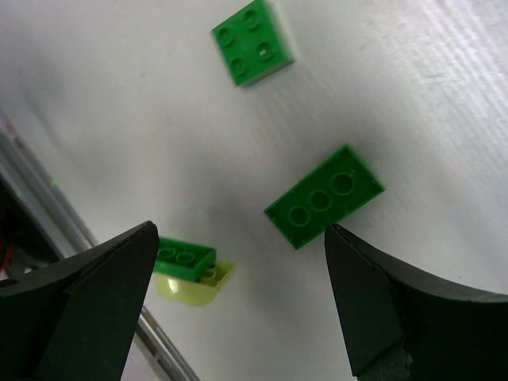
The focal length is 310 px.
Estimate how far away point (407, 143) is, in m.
0.162
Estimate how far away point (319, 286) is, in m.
0.207
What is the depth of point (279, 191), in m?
0.196
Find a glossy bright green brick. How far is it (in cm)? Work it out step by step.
Position in the image: (341, 184)
Endpoints: (282, 233), (365, 167)
Span in pixels = √((365 - 282)² + (233 - 167)²) = 106 px
True span ≈ 6.2 cm
Depth = focal length × true span / span in pixels = 310 × 6.2 / 106 = 18.1 cm
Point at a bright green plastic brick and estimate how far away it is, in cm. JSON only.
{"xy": [180, 259], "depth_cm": 22.1}
